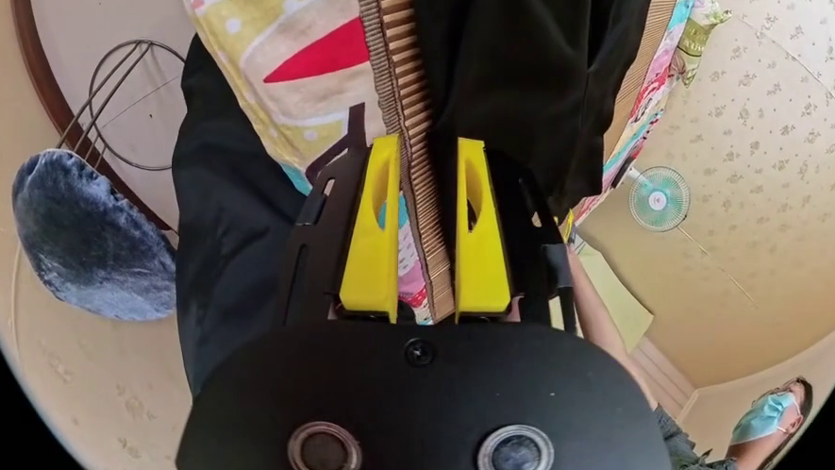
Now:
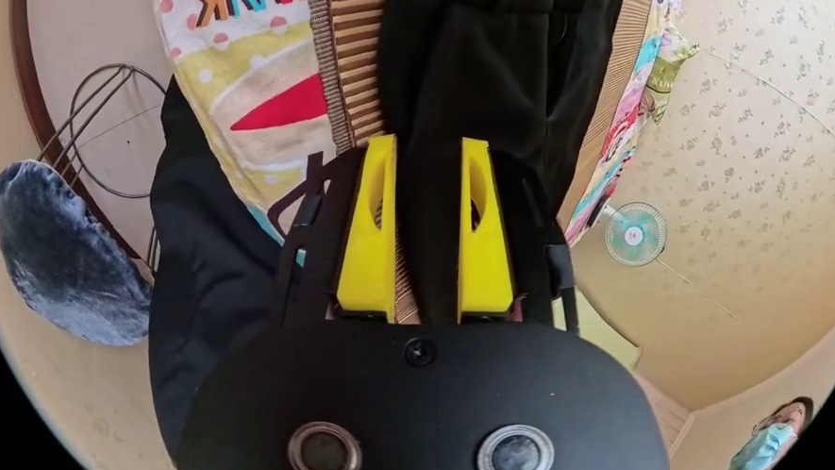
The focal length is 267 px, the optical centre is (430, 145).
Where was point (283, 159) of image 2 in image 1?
[323, 111]
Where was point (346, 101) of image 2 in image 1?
[390, 47]
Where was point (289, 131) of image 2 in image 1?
[328, 81]
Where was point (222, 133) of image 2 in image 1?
[254, 87]
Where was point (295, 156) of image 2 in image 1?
[336, 108]
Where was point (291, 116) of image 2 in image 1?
[330, 64]
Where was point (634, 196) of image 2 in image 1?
[659, 160]
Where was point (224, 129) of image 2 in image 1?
[256, 83]
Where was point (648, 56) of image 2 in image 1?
[681, 16]
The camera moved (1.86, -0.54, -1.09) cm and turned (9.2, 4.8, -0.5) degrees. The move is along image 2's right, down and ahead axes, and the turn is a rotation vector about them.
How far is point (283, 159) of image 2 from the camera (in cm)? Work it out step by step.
Same point in image 1: (323, 111)
Lens distortion: too large to triangulate
Depth by eye ≈ 15.8 cm
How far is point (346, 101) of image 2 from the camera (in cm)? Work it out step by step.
Same point in image 1: (390, 47)
Lens distortion: small
With the camera's turn undone = (390, 47) rotated by (-9.2, -4.8, 0.5) degrees = (370, 92)
Parallax in x = 370 − 346 = 24 px
Pixels from centre = 370 − 430 = -60 px
Depth = (focal length × move right − pixels from centre × move ahead) / parallax = (267 × 1.86 − (-60) × (-1.09)) / 24 = (496.62 − 65.4) / 24 = 431.22 / 24 = 18.0 cm
